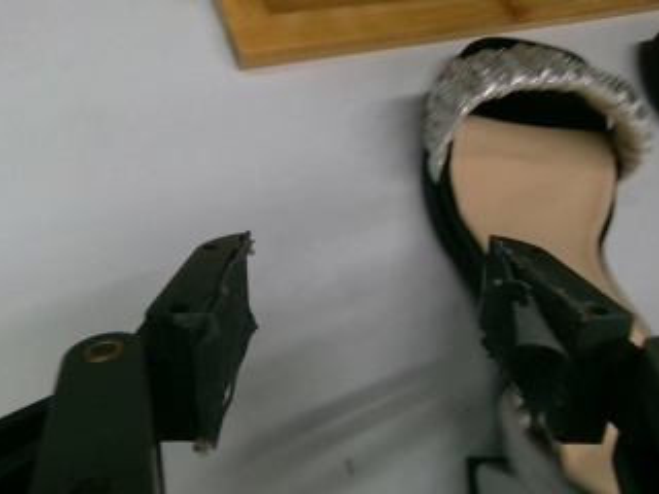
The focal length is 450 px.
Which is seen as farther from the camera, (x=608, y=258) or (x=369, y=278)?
(x=608, y=258)

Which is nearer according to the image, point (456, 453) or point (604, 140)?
point (456, 453)

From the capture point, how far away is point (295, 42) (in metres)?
0.196

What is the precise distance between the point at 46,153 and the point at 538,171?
193 mm

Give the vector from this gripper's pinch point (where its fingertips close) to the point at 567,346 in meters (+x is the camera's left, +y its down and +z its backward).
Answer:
(-0.028, 0.010, 0.041)

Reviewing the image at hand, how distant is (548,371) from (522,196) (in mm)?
120

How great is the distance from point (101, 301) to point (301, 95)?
0.386 feet

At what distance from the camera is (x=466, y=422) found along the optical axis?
0.499ft

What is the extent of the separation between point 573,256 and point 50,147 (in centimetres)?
19.9

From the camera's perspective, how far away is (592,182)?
0.189 metres

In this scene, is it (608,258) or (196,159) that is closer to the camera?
(196,159)

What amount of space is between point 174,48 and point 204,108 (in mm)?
35

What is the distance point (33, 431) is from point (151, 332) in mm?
21

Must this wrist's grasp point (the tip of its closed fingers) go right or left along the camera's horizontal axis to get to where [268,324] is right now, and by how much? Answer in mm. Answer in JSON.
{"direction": "left", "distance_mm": 31}

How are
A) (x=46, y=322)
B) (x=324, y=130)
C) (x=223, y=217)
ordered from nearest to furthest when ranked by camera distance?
(x=46, y=322)
(x=223, y=217)
(x=324, y=130)

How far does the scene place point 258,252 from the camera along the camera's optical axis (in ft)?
0.532

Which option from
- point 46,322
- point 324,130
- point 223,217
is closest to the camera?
point 46,322

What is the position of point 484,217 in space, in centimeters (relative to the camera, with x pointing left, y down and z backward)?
(-5.9, -1.1, -17.1)

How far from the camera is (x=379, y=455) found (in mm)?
142

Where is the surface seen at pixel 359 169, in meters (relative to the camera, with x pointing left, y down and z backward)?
(-0.013, -0.032, -0.187)

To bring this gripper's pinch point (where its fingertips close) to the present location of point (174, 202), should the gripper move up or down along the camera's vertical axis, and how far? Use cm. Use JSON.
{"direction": "up", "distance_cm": 2.3}

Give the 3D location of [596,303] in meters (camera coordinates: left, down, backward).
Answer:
(-0.044, 0.009, -0.073)

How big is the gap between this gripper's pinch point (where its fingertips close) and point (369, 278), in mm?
55

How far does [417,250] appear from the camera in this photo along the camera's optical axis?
0.177 meters

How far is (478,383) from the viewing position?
0.522ft

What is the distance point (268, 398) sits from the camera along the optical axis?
14.2 centimetres

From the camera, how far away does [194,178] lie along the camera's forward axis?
16.9 centimetres
